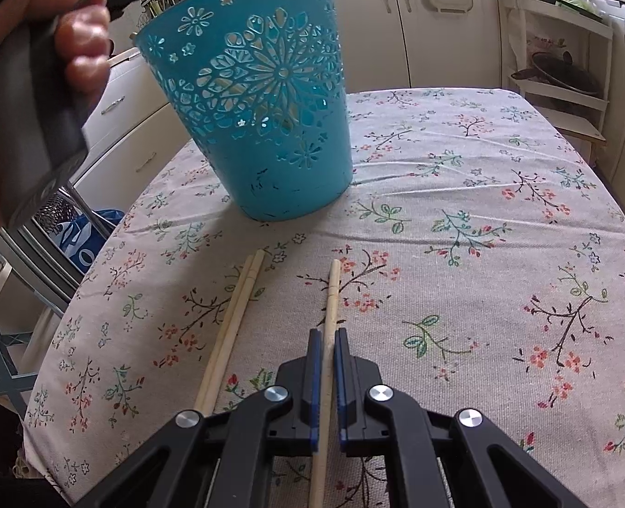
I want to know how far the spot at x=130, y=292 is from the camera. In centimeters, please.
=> 19.7
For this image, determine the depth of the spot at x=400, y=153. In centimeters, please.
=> 22.6
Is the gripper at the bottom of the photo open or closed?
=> Nearly closed, around a thin stick
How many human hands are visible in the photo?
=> One human hand is visible, partly in view.
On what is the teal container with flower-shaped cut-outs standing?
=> It is standing on a table covered with a floral-patterned cloth.
